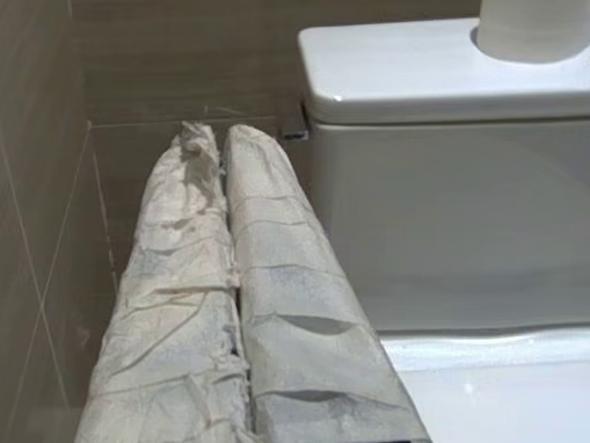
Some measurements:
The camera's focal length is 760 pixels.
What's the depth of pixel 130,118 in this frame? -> Estimated at 97.6 centimeters.
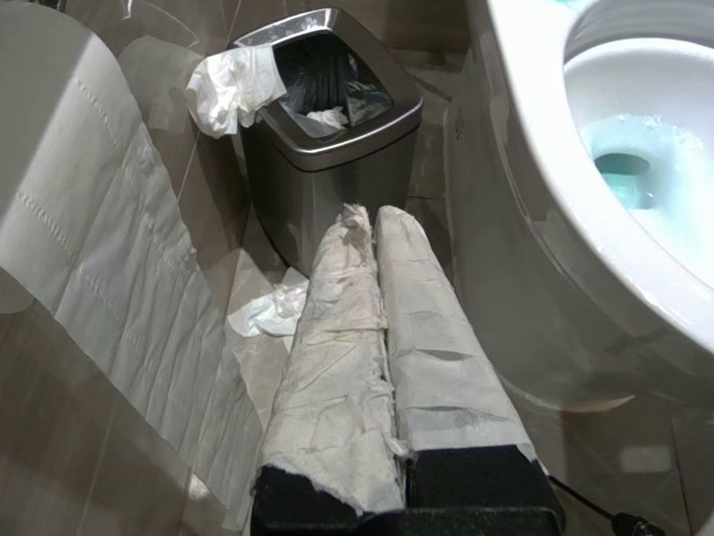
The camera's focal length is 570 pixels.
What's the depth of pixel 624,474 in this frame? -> Estimated at 72.2 centimeters.
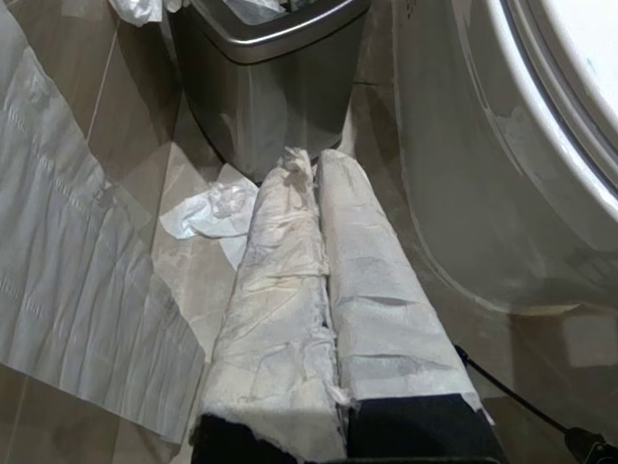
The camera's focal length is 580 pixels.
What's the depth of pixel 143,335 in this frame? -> Estimated at 40.0 centimeters.
